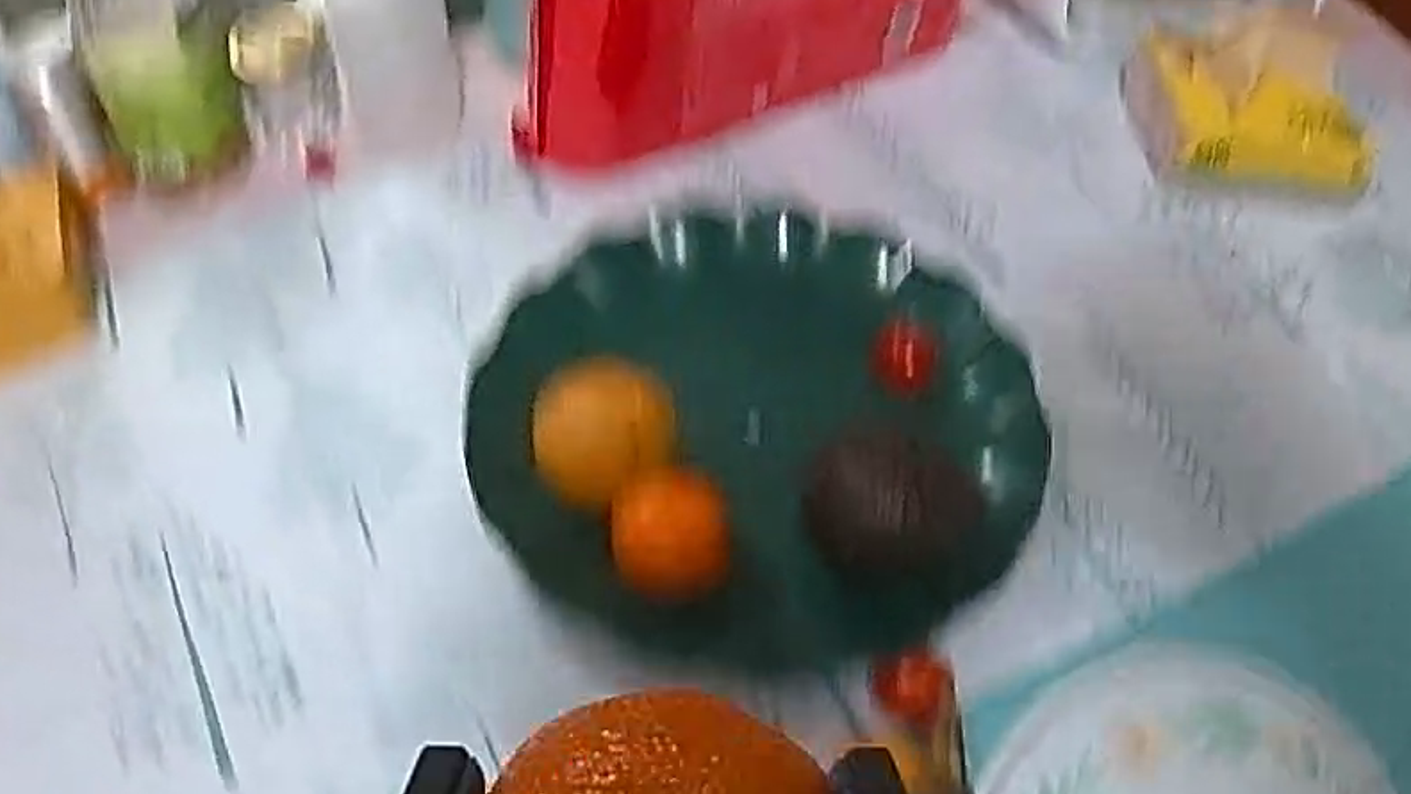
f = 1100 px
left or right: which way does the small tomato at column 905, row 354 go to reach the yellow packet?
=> Right.
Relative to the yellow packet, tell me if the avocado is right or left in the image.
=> Left.
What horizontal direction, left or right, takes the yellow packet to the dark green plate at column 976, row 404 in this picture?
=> Left.
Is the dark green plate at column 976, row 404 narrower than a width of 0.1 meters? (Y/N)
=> N.
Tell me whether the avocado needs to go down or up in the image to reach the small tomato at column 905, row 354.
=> Up.
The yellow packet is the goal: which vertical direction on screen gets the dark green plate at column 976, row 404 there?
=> Up.
